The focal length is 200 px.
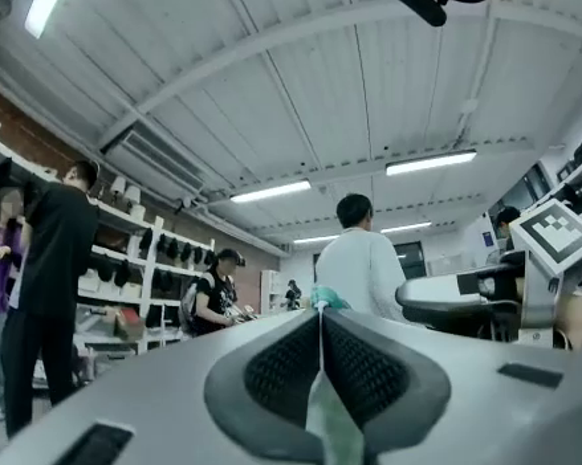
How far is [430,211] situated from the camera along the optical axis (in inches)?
156.49

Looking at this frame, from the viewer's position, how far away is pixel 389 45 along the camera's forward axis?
1141 millimetres

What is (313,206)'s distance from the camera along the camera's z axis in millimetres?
4220

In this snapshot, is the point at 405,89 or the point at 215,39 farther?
the point at 405,89

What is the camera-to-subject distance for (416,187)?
3.325 metres

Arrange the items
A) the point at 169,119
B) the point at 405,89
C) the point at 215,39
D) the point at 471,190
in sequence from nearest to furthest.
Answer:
the point at 215,39 → the point at 405,89 → the point at 169,119 → the point at 471,190

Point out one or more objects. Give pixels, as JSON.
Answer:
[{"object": "pale green fabric", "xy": [336, 445]}]

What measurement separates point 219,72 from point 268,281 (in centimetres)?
504.4

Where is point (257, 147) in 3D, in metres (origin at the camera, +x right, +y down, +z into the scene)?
(-0.456, -1.108, 2.514)

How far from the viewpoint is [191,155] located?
2465mm

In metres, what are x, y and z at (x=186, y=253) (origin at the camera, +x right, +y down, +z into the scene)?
(-1.465, 0.310, 2.724)

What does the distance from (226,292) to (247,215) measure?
3062mm

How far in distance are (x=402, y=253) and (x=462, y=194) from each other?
7.912ft

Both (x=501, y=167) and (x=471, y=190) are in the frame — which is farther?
(x=471, y=190)

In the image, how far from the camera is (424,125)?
191.8 cm

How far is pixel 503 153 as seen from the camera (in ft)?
6.074

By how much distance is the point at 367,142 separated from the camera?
2.325 meters

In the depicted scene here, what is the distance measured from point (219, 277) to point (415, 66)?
8.920 feet
